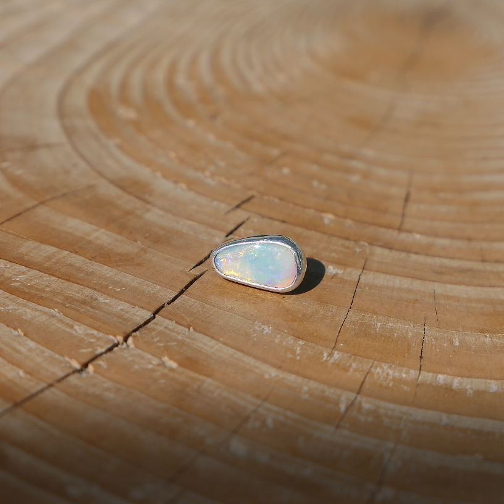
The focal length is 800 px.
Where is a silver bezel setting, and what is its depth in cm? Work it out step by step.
Position in the image: (265, 239)
Endpoints: (210, 254), (305, 263)
Size in pixels = sqrt((305 - 210)^2 + (263 - 254)^2) = 95 px
Actual size: about 1.4 cm
Distance from the camera = focal length * actual size / size in pixels = 800 * 1.4 / 95 = 11.8 cm
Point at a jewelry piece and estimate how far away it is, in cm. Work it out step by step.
Position in the image: (262, 262)
Endpoints: (210, 257), (305, 267)
Size in pixels = sqrt((305 - 210)^2 + (267 - 257)^2) = 96 px
Actual size: about 1.5 cm
Distance from the camera = focal length * actual size / size in pixels = 800 * 1.5 / 96 = 12.5 cm
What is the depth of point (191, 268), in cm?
12.4
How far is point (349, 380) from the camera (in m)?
0.108
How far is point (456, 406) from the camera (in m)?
0.106
